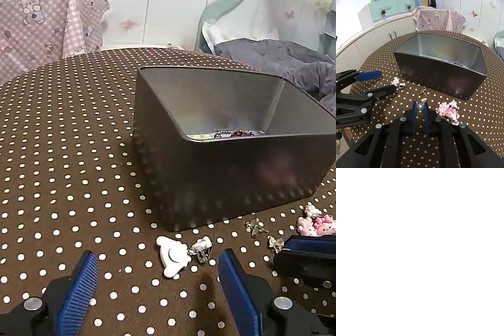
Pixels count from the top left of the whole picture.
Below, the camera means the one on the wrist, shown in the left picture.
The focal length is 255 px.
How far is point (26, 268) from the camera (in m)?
0.122
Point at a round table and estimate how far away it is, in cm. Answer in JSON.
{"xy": [13, 184], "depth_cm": 16.1}
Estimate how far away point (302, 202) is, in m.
0.183
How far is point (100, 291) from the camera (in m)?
0.121
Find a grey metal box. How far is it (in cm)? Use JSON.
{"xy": [239, 184], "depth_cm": 13.7}
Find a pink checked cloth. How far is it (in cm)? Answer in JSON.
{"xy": [30, 32], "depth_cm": 71.2}
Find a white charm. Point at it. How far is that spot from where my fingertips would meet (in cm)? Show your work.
Where the fingertips would meet: pixel (157, 257), depth ≈ 13.1 cm
White charm: pixel (173, 257), depth ≈ 13.2 cm
Forward = object depth - fingertip depth = 13.2 - 13.1 = 0.1 cm
Right of the fingertips ≈ 0.8 cm
Down from the fingertips ≈ 0.0 cm
Straight-line distance = sqrt(forward^2 + right^2 + down^2) = sqrt(0.1^2 + 0.8^2 + 0.0^2) = 0.8 cm
